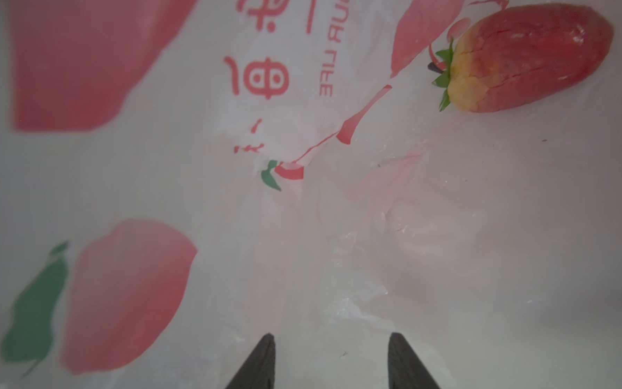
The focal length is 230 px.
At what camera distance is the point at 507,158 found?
0.174 m

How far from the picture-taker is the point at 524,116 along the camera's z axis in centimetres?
16.7

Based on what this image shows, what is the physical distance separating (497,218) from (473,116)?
0.256 feet

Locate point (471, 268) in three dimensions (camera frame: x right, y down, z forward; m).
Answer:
(0.128, 0.055, 0.186)

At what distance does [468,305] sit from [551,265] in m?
0.061

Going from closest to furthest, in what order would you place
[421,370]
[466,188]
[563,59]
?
[421,370], [563,59], [466,188]

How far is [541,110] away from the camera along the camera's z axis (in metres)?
0.160

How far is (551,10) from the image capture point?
13.1 cm

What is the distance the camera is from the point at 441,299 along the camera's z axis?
0.657 ft

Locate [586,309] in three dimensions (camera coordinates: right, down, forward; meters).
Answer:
(0.162, 0.063, 0.136)

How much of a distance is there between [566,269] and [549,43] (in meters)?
0.126

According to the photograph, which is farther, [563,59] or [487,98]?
[487,98]

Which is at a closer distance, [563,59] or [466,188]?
[563,59]

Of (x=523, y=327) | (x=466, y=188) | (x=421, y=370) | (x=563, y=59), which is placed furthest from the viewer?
(x=466, y=188)

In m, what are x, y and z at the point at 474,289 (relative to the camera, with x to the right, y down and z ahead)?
(0.128, 0.070, 0.183)

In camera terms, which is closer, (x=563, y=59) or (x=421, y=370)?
(x=421, y=370)

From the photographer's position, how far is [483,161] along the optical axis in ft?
0.608

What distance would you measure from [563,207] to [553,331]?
0.074 meters

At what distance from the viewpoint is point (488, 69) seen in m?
0.157

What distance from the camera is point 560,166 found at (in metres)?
0.151

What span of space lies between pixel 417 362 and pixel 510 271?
14.1 centimetres

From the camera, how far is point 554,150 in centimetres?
15.4

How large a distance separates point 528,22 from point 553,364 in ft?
0.647
